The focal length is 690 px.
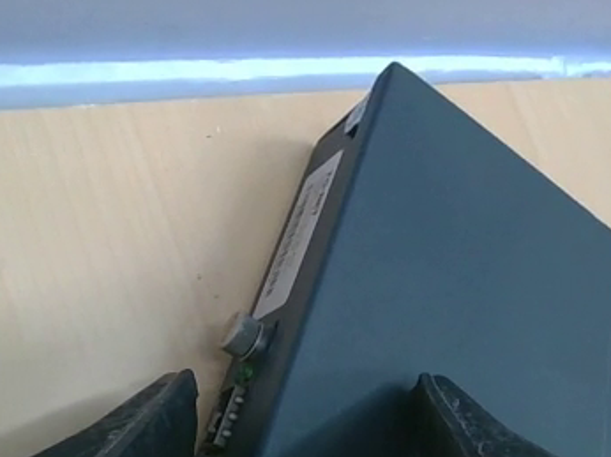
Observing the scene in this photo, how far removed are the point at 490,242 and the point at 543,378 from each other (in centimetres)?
3.8

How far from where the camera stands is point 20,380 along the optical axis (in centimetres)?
14.8

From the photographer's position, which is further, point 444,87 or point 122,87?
point 444,87

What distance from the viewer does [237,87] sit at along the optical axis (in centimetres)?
21.0

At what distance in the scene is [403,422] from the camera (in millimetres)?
146

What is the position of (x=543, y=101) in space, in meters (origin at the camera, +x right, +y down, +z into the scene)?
(0.099, -0.053, 0.292)

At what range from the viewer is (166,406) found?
0.408 feet

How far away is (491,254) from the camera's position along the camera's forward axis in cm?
17.9

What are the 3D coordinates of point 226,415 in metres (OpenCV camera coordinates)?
(-0.017, 0.040, 0.145)

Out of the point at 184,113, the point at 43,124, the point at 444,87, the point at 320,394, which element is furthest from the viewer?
the point at 444,87

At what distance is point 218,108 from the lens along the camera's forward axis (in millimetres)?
202

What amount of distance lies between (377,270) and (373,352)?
0.063ft

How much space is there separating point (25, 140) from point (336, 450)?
0.10 m

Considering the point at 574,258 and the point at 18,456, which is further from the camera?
the point at 574,258

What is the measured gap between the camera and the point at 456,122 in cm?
19.0

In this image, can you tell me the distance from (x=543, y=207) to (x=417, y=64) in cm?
8.5

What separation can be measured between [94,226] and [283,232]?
0.05 metres

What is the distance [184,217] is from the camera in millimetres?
183

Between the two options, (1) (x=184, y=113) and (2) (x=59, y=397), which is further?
(1) (x=184, y=113)

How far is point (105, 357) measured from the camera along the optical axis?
159mm

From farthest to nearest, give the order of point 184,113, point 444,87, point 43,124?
1. point 444,87
2. point 184,113
3. point 43,124

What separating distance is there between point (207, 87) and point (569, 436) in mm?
138

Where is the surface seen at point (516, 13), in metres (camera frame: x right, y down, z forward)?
(0.077, -0.078, 0.258)
